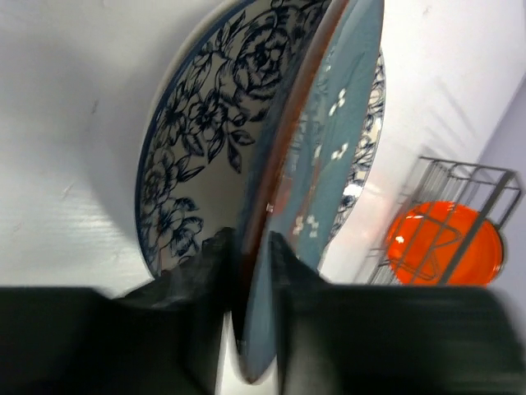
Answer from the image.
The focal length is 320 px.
The orange plate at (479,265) lies ahead of the gripper tips, along the gripper axis, by 0.14 m.
I need to move sideways to line up with the orange plate, and the move is 0.31 m right.
